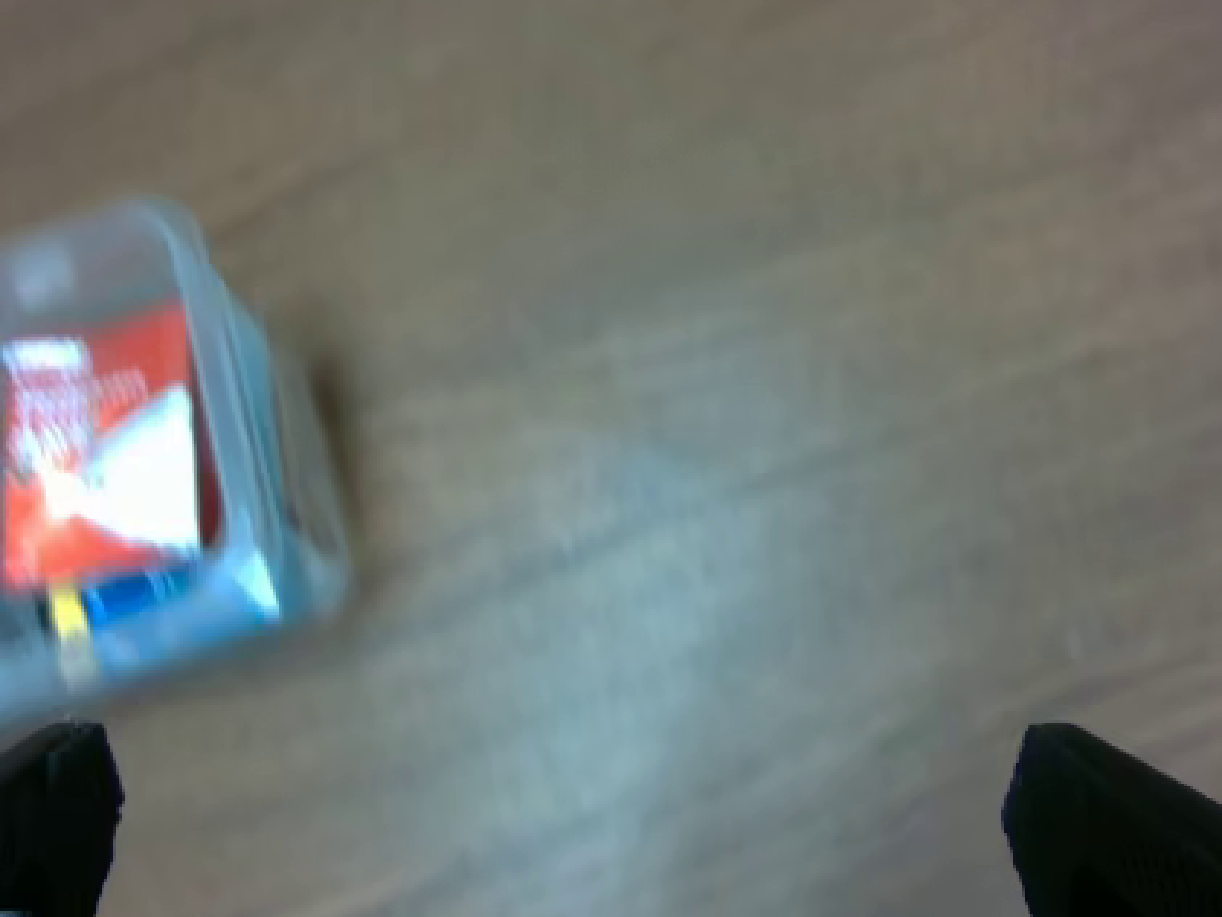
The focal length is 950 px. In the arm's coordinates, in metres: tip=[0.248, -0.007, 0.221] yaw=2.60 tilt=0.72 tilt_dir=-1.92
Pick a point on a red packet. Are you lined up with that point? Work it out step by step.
Red packet: pixel (103, 520)
Going straight down, the gripper lands at: (669, 727)
Error right in the image ≈ -0.176 m
Error up in the image ≈ 0.063 m
Image right, in the arm's axes = (cos(yaw), sin(yaw)) = (cos(2.60), sin(2.60)) = (-0.857, 0.516)
Image up, in the arm's axes = (-sin(yaw), cos(yaw)) = (-0.516, -0.857)
Move = error right × image right + error up × image up = -0.176 × (-0.857, 0.516) + 0.063 × (-0.516, -0.857) = (0.118, -0.145) m
Target = tip + move = (0.248, -0.007) + (0.118, -0.145) = (0.366, -0.152) m
Length of the move = √(0.118² + (-0.145)²) = 0.187 m
Lined up (within 0.02 m)? 0.187 ≥ 0.02, so no
